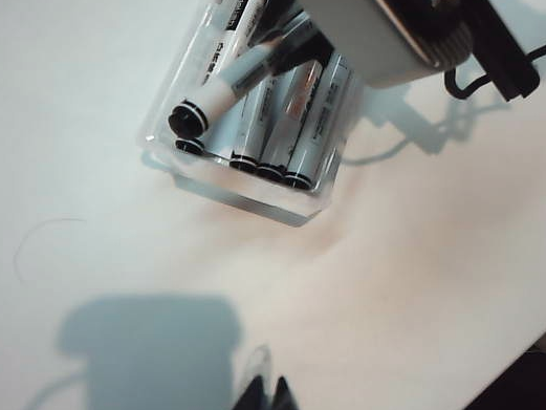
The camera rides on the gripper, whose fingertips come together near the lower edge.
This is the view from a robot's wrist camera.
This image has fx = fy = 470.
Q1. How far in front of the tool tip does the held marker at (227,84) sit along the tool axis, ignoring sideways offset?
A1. 13.8cm

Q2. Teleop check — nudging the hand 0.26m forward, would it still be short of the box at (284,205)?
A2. no

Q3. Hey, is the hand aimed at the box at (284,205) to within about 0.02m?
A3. no

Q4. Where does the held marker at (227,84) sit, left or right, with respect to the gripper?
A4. left

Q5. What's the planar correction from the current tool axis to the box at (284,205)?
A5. left 0.7cm, down 3.8cm

